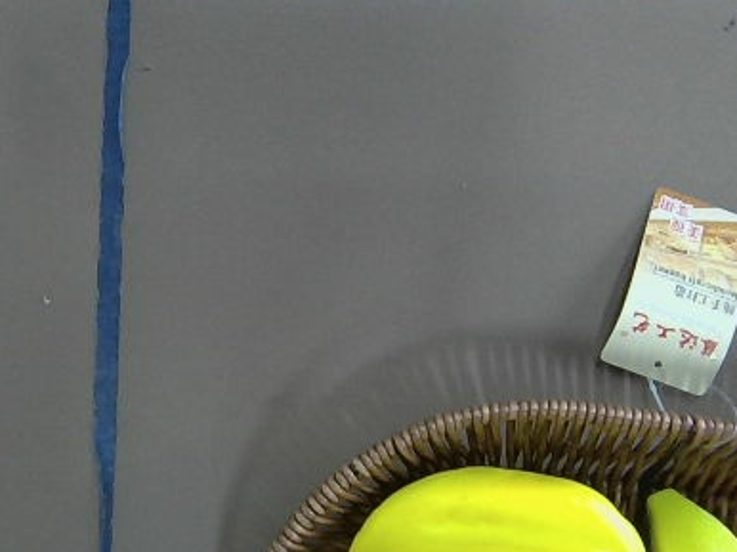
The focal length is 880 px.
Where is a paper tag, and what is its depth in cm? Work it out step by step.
Location: (674, 329)
Opposite edges: (656, 378), (714, 207)
Apparent size = sqrt((714 - 656)**2 + (378 - 207)**2) = 181 px
Physical size ~ 7.1 cm
Depth = focal length * physical size / apparent size = 880 * 7.1 / 181 = 34.5 cm
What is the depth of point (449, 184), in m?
0.354
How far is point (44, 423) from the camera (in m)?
0.364
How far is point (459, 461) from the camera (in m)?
0.323
